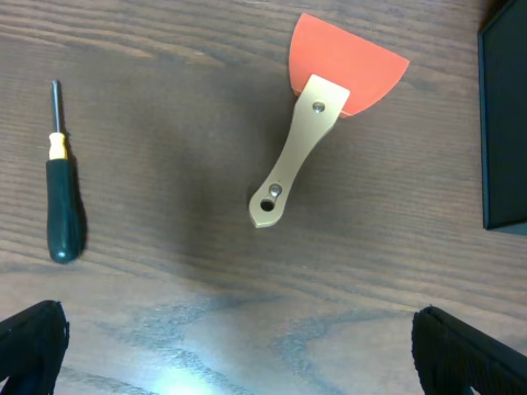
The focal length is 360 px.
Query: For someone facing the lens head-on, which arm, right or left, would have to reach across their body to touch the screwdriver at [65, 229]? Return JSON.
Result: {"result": "left"}
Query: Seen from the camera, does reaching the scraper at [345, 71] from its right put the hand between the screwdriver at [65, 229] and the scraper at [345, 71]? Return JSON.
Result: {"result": "no"}
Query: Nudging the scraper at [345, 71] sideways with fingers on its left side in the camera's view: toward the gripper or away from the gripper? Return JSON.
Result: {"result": "away from the gripper"}
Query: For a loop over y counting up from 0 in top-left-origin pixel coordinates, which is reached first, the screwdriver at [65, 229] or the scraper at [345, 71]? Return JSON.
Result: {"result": "the scraper"}
